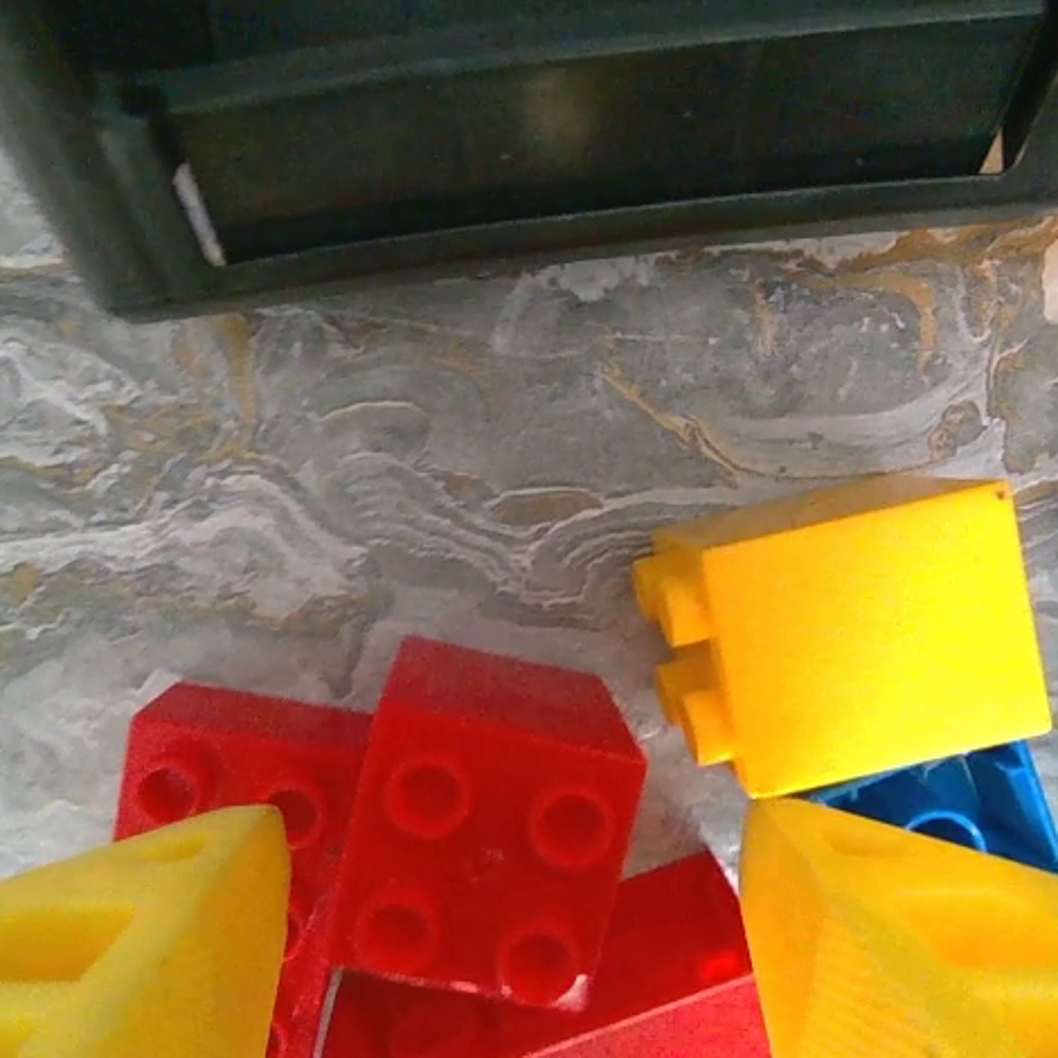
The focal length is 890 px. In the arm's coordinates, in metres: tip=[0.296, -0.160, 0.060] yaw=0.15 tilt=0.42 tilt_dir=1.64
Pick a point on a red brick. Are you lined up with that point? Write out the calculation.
Red brick: pixel (487, 822)
Where the gripper would land: (508, 834)
Error right in the image ≈ -0.002 m
Error up in the image ≈ 0.000 m
Image right, in the arm's axes = (cos(yaw), sin(yaw)) = (cos(0.15), sin(0.15)) = (0.989, 0.149)
Image up, in the arm's axes = (-sin(yaw), cos(yaw)) = (-0.149, 0.989)
Move = error right · image right + error up · image up = -0.002 · (0.989, 0.149) + 0.000 · (-0.149, 0.989) = (-0.002, 0.000) m
New position = tip + move = (0.296, -0.160) + (-0.002, 0.000) = (0.294, -0.160) m
Length of the move = √((-0.002)² + 0.000²) = 0.002 m
Lined up (within 0.02 m)? 0.002 < 0.02, so yes
